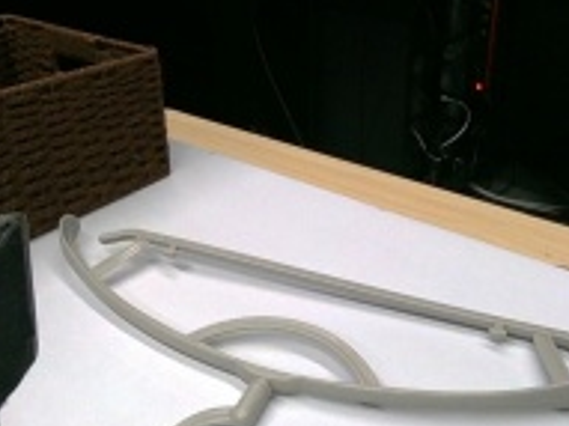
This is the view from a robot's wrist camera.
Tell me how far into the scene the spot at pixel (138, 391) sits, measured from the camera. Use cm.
37.3 cm.

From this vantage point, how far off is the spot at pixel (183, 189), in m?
0.587 m.

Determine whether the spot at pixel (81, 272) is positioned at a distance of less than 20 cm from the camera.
No.

